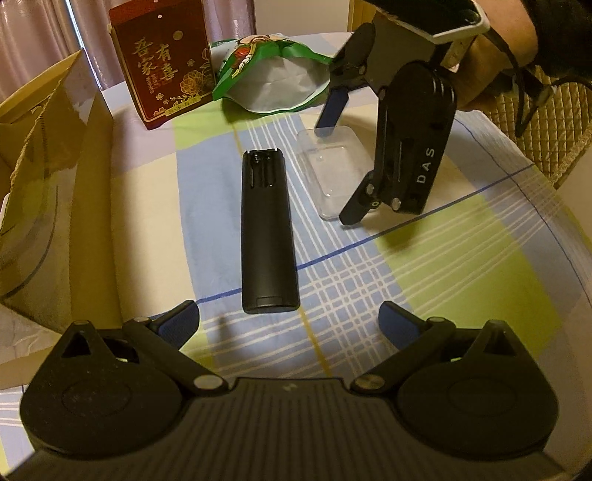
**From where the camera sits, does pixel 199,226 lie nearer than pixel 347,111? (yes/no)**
yes

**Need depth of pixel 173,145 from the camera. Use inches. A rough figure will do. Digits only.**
11

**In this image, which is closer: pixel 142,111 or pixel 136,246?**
pixel 136,246

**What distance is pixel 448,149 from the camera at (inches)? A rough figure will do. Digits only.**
11

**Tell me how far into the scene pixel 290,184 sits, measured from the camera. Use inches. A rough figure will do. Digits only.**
10

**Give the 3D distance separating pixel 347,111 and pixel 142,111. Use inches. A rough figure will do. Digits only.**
10

